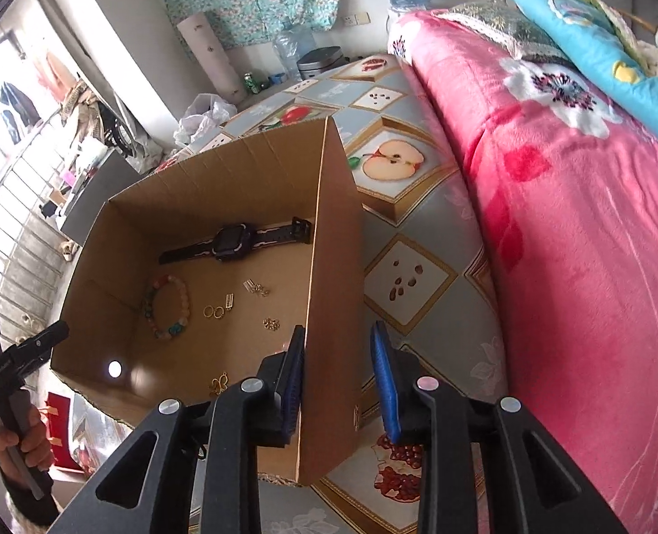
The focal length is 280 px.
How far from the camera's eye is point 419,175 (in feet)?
0.875

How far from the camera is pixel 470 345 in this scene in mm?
186

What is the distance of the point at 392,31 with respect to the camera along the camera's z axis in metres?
0.527

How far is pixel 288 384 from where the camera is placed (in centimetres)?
8.1

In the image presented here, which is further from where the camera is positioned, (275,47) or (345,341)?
(275,47)

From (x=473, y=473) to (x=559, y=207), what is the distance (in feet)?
0.743

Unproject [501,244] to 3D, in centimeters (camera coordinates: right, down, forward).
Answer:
(15.7, -2.0, 22.0)

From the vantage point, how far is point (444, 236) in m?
0.229

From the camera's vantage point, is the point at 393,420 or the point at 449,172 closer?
the point at 393,420

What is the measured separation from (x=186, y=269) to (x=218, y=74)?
1.853 m

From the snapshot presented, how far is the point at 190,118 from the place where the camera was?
1.360m

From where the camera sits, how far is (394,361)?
9.1 centimetres

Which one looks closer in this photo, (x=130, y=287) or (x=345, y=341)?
(x=345, y=341)

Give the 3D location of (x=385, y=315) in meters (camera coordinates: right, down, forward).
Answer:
(0.044, 0.038, 0.217)

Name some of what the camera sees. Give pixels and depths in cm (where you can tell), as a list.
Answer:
- pink floral blanket [590,237]
- dark wristwatch [231,242]: 28.7 cm
- gold trinket [220,385]

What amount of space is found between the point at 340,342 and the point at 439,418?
0.088m

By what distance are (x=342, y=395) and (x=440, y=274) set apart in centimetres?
12.8

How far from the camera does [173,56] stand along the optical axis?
126.6cm
